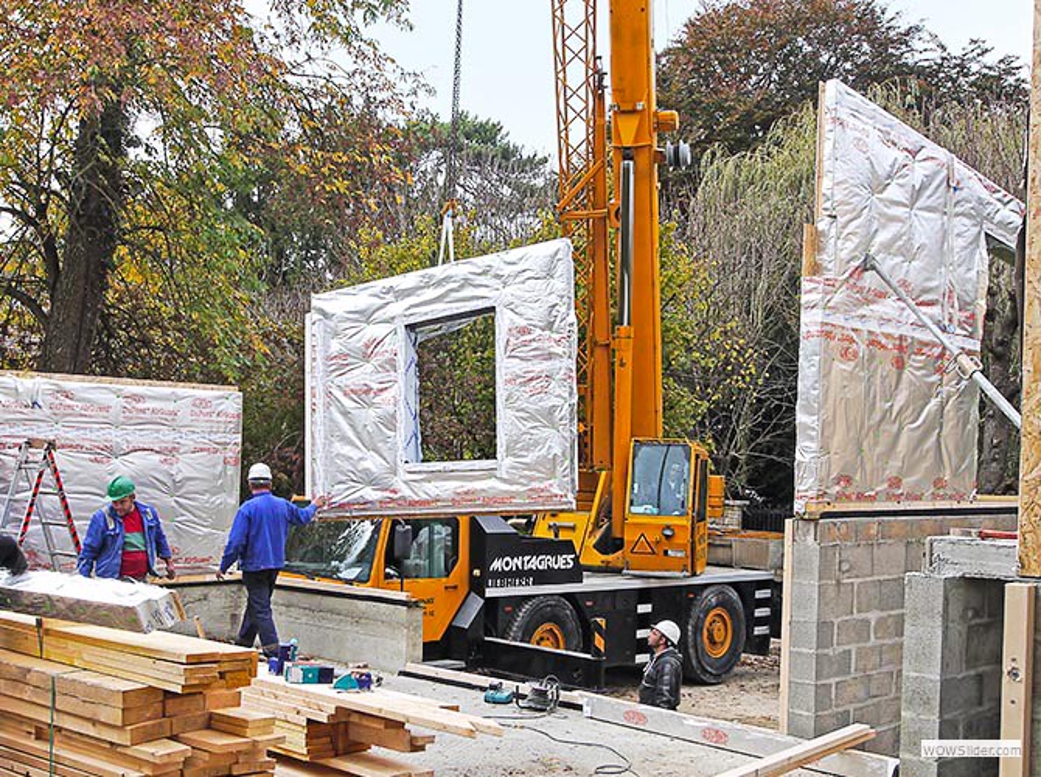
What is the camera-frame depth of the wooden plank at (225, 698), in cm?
646.9
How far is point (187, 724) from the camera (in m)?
6.395
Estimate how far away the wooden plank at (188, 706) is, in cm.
639.5
